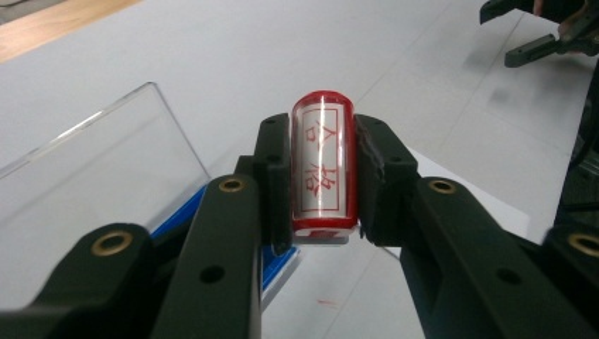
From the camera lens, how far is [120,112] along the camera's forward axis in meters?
0.200

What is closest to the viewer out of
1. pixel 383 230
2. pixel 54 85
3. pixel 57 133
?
pixel 383 230

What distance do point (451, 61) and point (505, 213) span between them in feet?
0.668

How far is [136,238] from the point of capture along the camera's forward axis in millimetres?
62

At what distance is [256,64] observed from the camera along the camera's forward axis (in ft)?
1.084

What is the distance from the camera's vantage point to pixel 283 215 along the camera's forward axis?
8.8cm

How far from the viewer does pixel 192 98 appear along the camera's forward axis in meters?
0.295

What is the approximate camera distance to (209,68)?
1.051 feet

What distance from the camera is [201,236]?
2.44 inches

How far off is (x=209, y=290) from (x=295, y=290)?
0.169 meters

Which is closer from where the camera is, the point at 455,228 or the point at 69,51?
the point at 455,228

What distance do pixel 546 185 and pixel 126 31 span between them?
0.460 metres

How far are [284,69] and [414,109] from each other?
0.142 metres

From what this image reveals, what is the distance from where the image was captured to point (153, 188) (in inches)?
9.45

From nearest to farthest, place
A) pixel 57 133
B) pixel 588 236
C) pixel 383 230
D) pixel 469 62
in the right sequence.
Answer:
pixel 588 236 < pixel 383 230 < pixel 57 133 < pixel 469 62

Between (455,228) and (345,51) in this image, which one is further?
(345,51)

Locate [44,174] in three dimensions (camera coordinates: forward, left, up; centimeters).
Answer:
(23.8, 19.9, -0.4)

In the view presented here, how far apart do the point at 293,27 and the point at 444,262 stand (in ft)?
1.209

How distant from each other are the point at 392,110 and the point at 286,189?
9.93 inches

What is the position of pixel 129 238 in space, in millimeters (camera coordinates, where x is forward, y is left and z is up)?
(62, 35, -14)

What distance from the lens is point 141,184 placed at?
0.241 m

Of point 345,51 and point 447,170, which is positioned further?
point 345,51

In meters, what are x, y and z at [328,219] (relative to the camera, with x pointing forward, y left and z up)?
(0.095, -0.009, -0.016)
